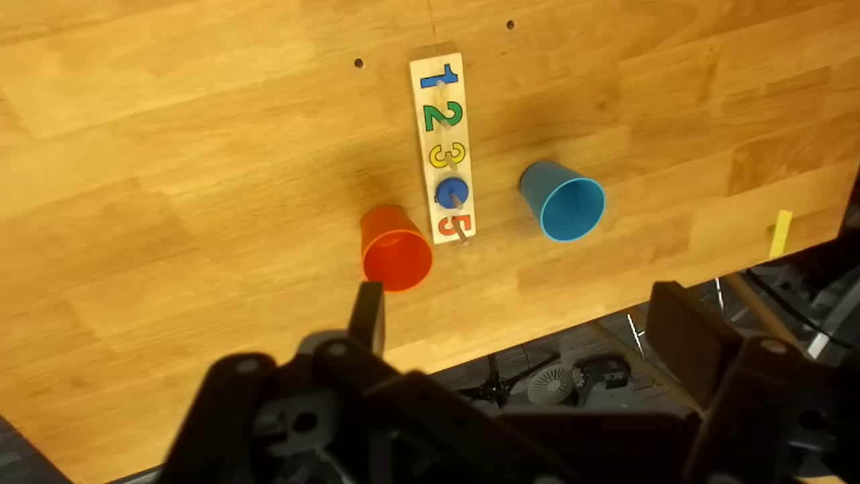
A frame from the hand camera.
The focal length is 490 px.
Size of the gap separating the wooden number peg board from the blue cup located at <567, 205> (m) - 0.053 m
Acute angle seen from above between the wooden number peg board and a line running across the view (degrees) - 83 deg
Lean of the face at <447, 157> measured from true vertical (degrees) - 86 deg
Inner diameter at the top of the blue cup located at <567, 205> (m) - 0.070 m
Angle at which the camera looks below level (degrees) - 58 deg
